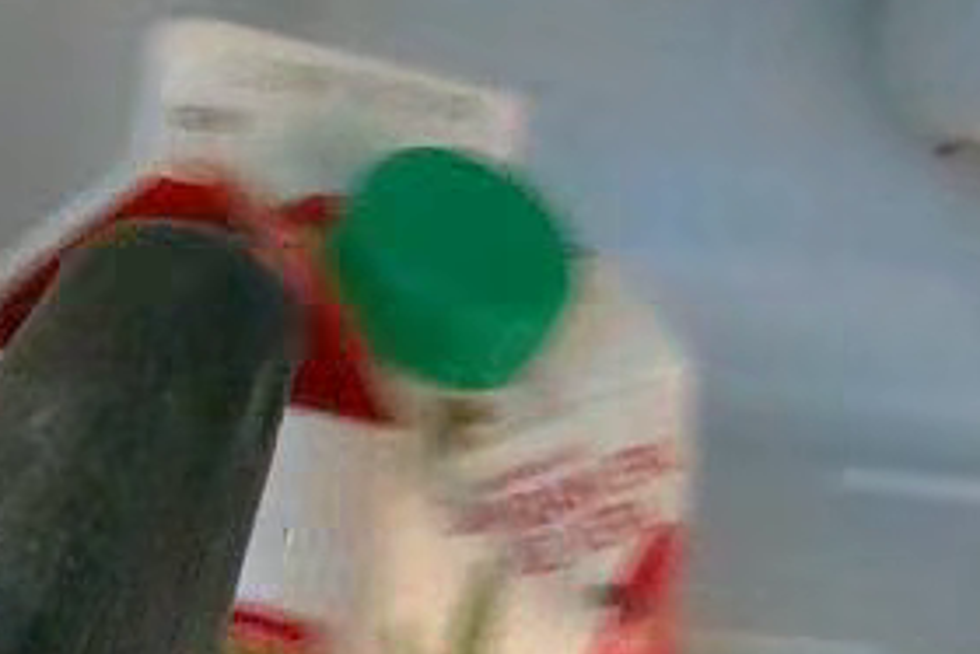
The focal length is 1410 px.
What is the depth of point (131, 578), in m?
0.069
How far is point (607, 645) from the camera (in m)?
0.161
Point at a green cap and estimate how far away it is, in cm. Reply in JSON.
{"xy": [453, 267], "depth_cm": 15.1}
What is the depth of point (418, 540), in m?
0.143
